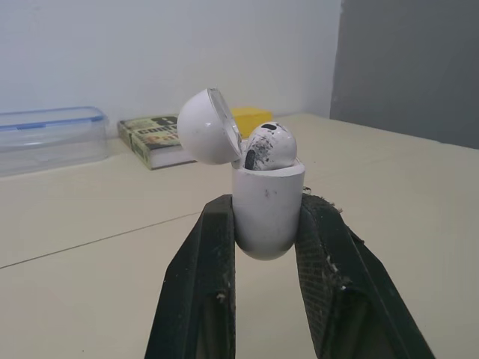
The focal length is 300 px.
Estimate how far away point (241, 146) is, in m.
0.079
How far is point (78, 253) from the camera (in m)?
0.252
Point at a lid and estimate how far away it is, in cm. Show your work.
Position in the image: (208, 134)
Opposite edges: (193, 97), (220, 163)
Span in pixels = sqrt((220 - 193)^2 + (163 - 97)^2) = 71 px
True span ≈ 1.8 cm
Distance from the camera = focal length * true span / span in pixels = 300 * 1.8 / 71 = 7.6 cm
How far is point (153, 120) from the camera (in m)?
0.609
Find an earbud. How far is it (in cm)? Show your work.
Position in the image: (272, 149)
Opposite edges: (247, 146), (296, 146)
Span in pixels = 296 - 247 = 49 px
True span ≈ 1.3 cm
Distance from the camera = focal length * true span / span in pixels = 300 * 1.3 / 49 = 8.0 cm
